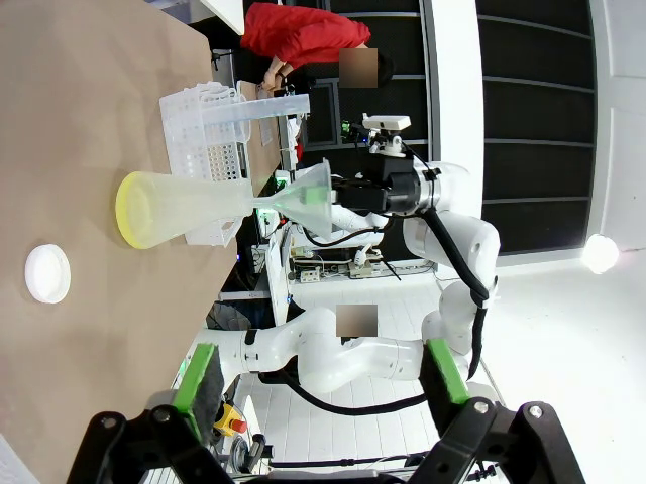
Of the spot at pixel <574, 88> and the flask near <182, 208>, the one in front from the camera's view is the flask near <182, 208>.
The depth of the spot at pixel <575, 396> is 2.7 metres.
The flask near <182, 208> lies at a distance from the spot at pixel <307, 140> of about 4.2 metres.
The spot at pixel <521, 199> sits 4.6 metres from the camera.
Measured from the camera, the spot at pixel <483, 142> is 4.2 metres away.
